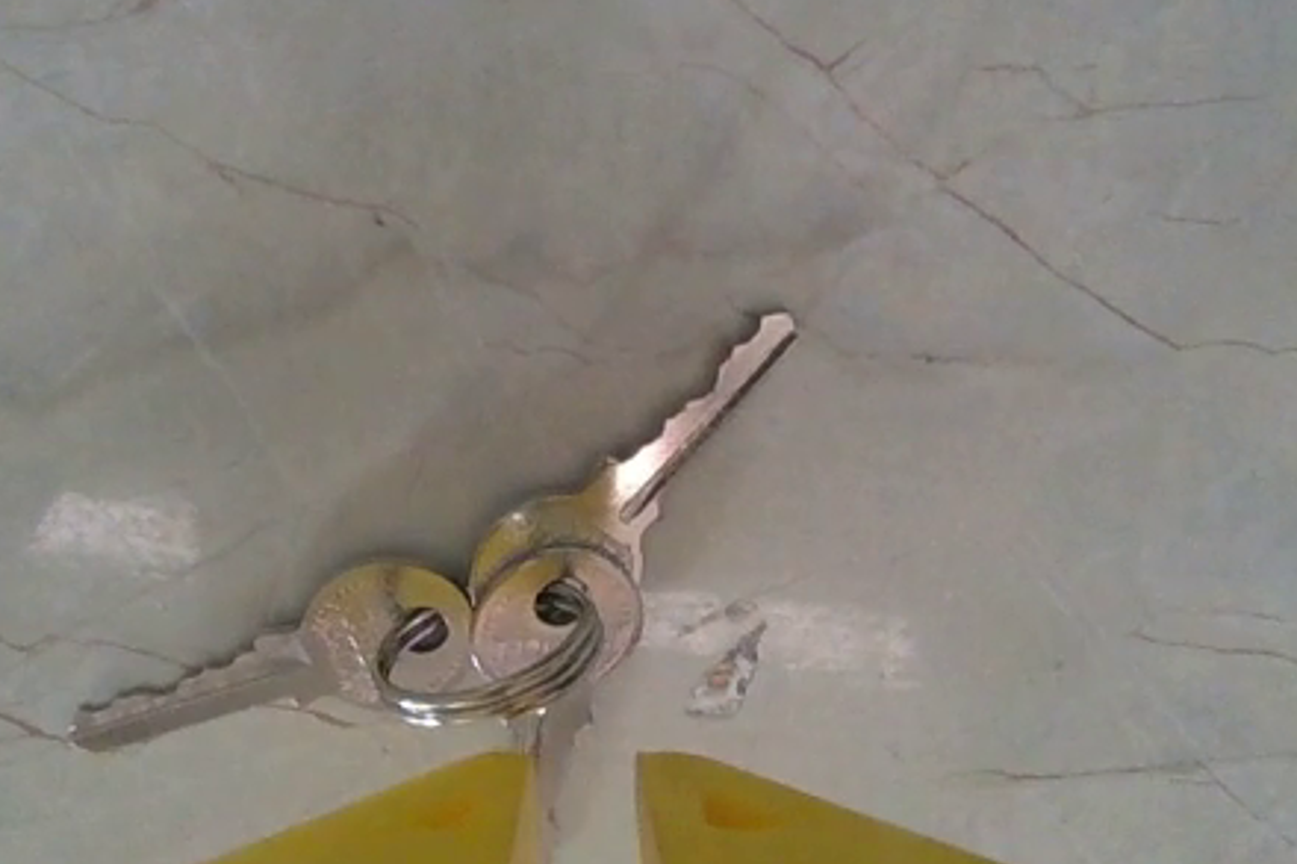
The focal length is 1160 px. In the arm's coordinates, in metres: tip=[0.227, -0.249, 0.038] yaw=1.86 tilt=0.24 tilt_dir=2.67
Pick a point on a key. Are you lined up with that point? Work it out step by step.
Key: pixel (305, 664)
Spot straight below the gripper: (549, 673)
Gap right in the picture ≈ -0.023 m
Gap up in the picture ≈ 0.003 m
Picture right, in the arm's axes = (cos(yaw), sin(yaw)) = (cos(1.86), sin(1.86)) = (-0.285, 0.958)
Picture up, in the arm's axes = (-sin(yaw), cos(yaw)) = (-0.958, -0.285)
Move = gap right × picture right + gap up × picture up = -0.023 × (-0.285, 0.958) + 0.003 × (-0.958, -0.285) = (0.004, -0.023) m
Goal = tip + move = (0.227, -0.249) + (0.004, -0.023) = (0.231, -0.272) m
Distance to move = √(0.004² + (-0.023)²) = 0.023 m
Lined up (within 0.02 m)? 0.023 ≥ 0.02, so no
